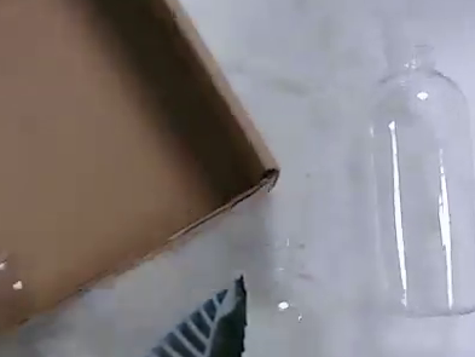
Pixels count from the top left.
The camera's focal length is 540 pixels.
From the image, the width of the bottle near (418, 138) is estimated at 4.8 centimetres.
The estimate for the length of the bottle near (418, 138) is 12.7 centimetres.
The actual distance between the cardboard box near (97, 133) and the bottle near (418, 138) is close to 14.7 centimetres.
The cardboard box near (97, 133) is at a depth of 24.5 centimetres.
